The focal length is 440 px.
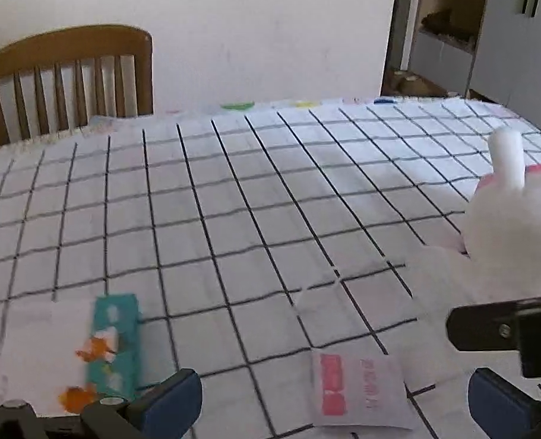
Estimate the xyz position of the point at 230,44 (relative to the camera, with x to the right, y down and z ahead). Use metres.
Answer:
(-0.117, -0.464, 1.119)

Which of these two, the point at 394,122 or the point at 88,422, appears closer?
the point at 88,422

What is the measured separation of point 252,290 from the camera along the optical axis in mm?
275

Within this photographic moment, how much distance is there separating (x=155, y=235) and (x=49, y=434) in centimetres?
24.7

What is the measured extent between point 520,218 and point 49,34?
0.997 meters

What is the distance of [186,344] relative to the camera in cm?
24.0

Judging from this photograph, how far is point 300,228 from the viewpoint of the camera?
0.328 metres

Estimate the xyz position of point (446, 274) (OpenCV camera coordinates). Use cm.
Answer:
(10.7, 3.3, 25.5)

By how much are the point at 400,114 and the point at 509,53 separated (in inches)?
80.55

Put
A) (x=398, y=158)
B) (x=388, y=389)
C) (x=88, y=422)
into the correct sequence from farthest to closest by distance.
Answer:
(x=398, y=158) → (x=388, y=389) → (x=88, y=422)

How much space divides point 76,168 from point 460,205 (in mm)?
356

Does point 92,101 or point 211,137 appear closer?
point 211,137

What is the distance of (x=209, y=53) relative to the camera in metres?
1.112

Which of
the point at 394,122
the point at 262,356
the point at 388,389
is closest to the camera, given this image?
the point at 388,389

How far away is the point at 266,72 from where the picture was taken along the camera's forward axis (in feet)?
3.927

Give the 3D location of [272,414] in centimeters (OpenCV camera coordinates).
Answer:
(-0.1, 9.5, 20.4)

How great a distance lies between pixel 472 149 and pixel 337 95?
0.916 m

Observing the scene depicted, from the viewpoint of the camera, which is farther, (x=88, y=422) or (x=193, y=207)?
(x=193, y=207)

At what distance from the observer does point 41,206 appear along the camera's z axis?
0.354 metres

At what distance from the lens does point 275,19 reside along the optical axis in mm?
1114

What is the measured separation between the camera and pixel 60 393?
7.37 inches

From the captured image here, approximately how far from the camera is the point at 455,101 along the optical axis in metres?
0.568

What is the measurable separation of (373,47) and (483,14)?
1.417 metres
